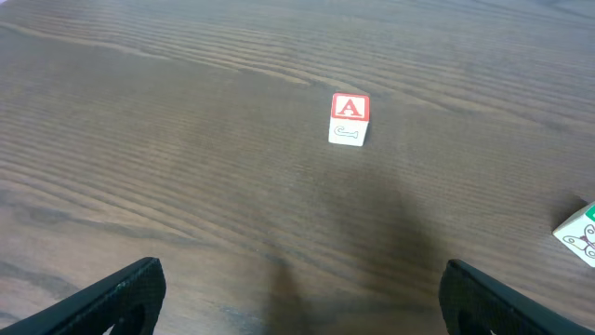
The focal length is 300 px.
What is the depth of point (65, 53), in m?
0.344
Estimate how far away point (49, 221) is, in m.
0.222
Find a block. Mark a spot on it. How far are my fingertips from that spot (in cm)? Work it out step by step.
Where the fingertips would meet: at (296, 275), depth ≈ 9.5 cm
Block: at (350, 111), depth ≈ 24.0 cm
Forward = object depth - fingertip depth = 24.0 - 9.5 = 14.5 cm
Right of the fingertips ≈ 4.1 cm
Down from the fingertips ≈ -7.9 cm
Total distance = √(forward² + right² + down²) = √(14.5² + 4.1² + (-7.9)²) = 17.0 cm
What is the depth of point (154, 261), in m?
0.092
